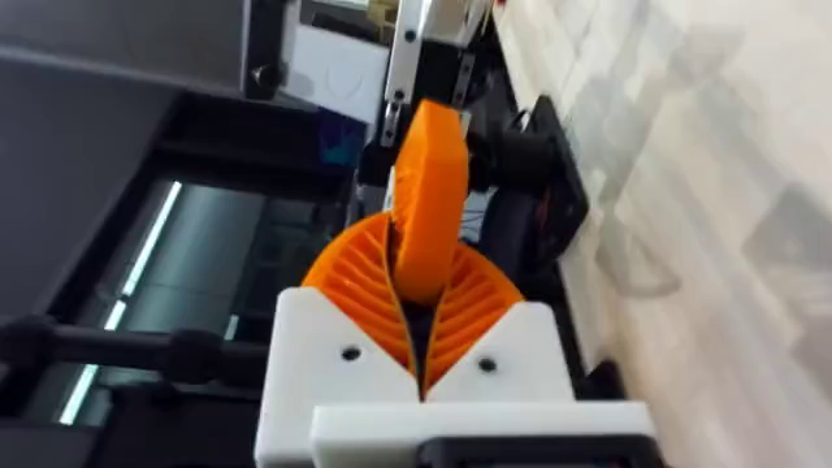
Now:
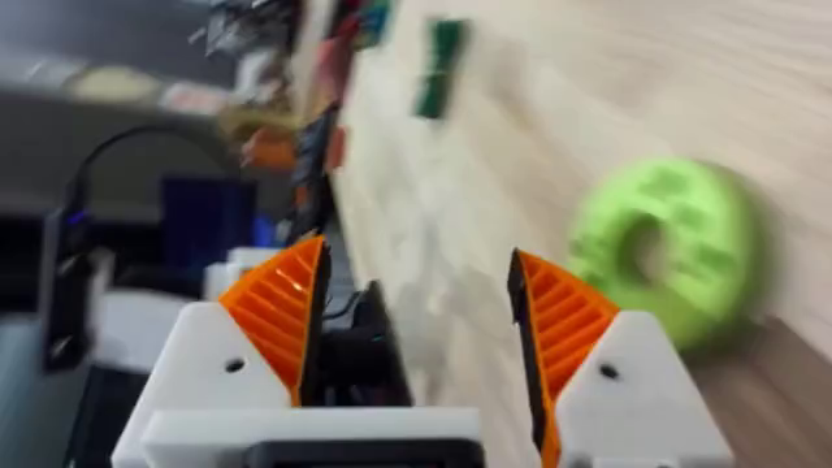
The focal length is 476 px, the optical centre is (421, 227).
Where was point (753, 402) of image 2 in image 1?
out of view
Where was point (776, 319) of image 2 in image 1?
out of view
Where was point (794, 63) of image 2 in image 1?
out of view
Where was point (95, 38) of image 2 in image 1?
out of view
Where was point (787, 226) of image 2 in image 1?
out of view
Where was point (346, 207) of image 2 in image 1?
[510, 45]
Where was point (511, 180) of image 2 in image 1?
out of view
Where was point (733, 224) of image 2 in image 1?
out of view
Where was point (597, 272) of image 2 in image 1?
out of view
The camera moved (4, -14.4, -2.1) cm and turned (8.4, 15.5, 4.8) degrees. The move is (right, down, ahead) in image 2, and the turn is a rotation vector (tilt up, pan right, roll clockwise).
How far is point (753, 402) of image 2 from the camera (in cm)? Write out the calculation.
Match in image 1: out of view, so can't triangulate
Estimated depth ≈ 18.1 cm
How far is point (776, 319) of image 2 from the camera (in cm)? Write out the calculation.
Match in image 1: out of view, so can't triangulate
Estimated depth ≈ 17.6 cm
